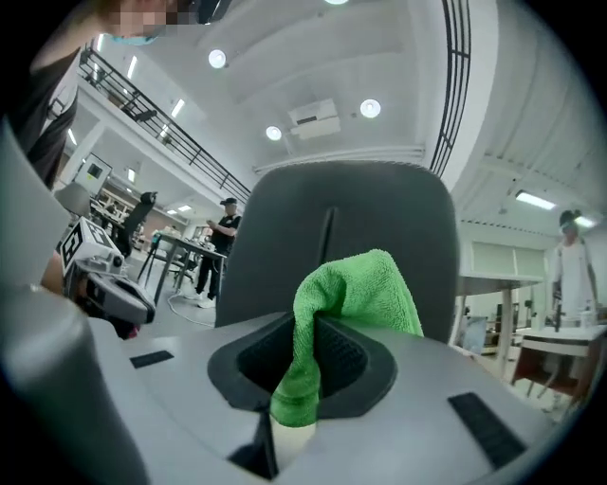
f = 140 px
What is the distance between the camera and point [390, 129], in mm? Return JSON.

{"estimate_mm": 3282}

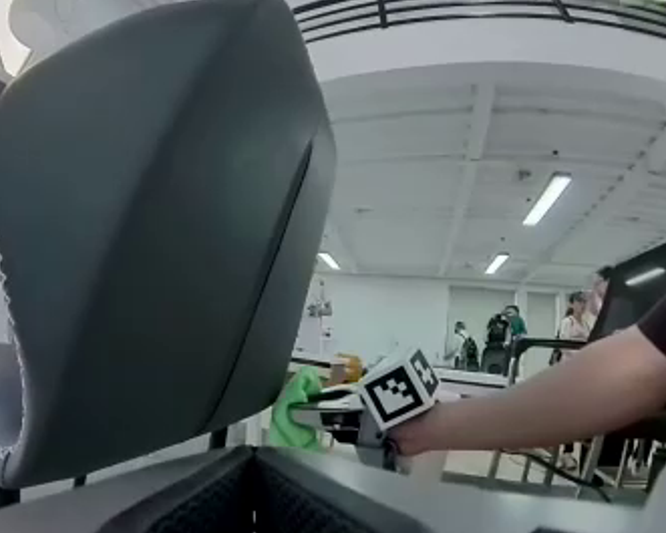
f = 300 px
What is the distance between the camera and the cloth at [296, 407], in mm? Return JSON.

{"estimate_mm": 401}

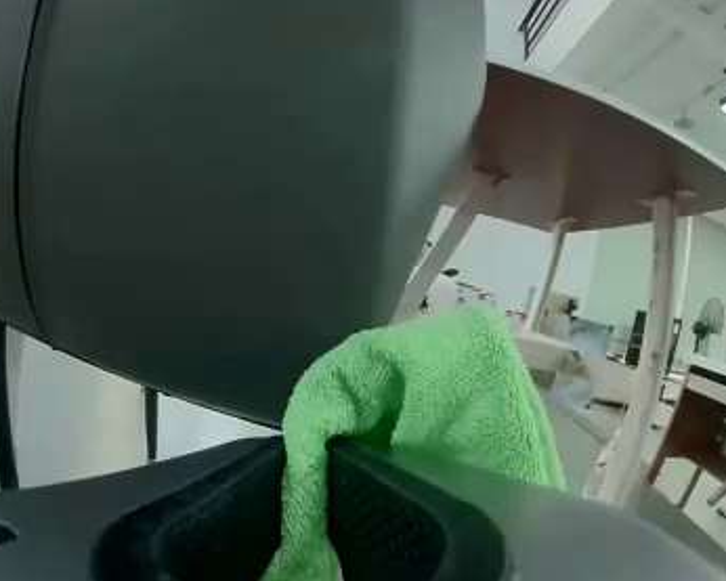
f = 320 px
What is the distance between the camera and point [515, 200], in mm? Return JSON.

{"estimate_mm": 670}

